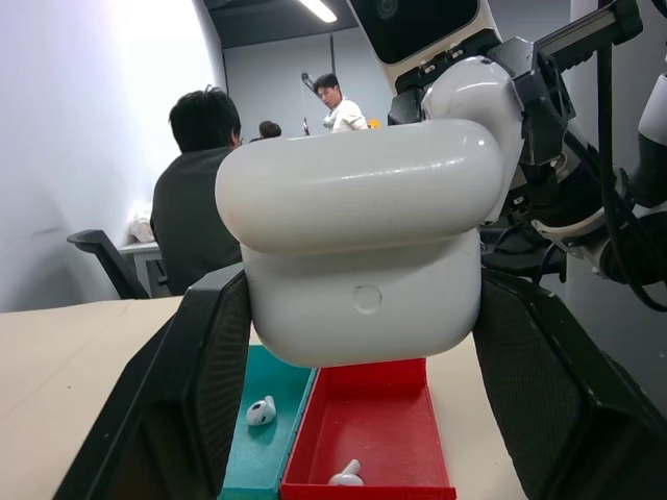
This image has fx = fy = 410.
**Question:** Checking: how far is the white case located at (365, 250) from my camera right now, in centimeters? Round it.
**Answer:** 8 centimeters.

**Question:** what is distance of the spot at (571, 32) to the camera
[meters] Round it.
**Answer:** 0.14 meters.

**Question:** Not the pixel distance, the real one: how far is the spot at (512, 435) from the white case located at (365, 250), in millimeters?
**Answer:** 45 millimeters.

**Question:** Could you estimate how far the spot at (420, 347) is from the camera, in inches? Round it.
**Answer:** 3 inches.

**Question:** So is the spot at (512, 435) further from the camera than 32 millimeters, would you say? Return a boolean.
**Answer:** True

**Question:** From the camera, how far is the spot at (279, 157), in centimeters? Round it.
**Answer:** 8 centimeters.

